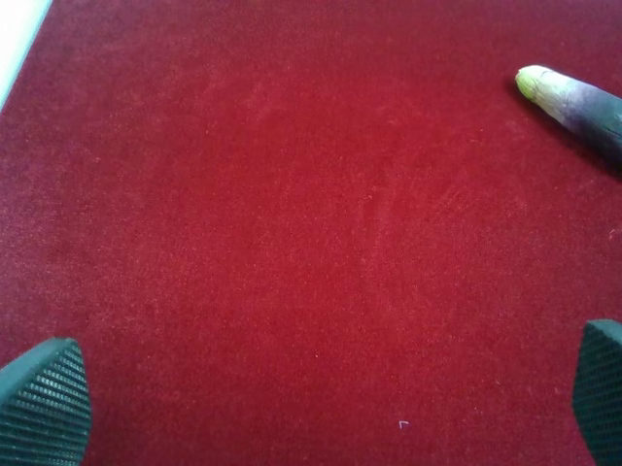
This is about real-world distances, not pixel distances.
Between the spot at pixel [71, 109] and the spot at pixel [544, 72], the distance is 39.0 cm.
As far as I can tell, the spot at pixel [544, 72] is 49.8 cm from the camera.
The 3D distance between the spot at pixel [120, 173] and the spot at pixel [482, 304] comes to 27.9 cm.
